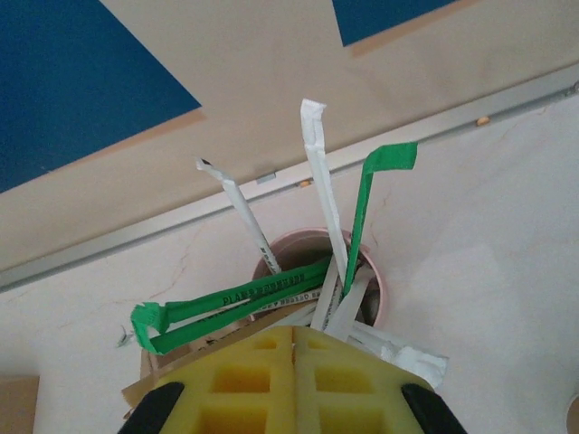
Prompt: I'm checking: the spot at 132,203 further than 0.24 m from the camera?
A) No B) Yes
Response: B

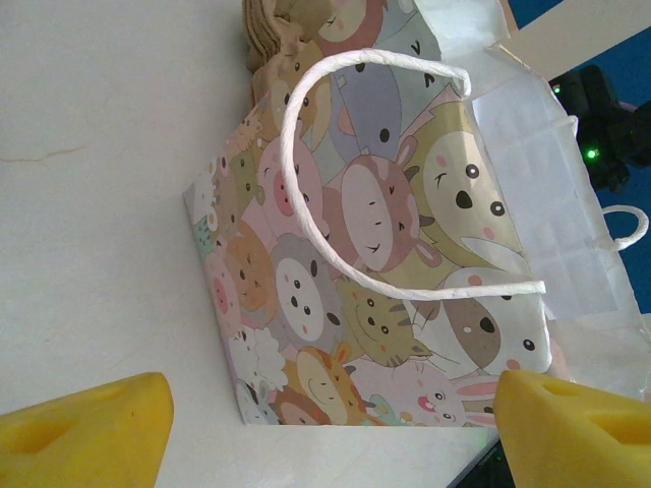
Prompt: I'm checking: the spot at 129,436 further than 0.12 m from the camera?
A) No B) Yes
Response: A

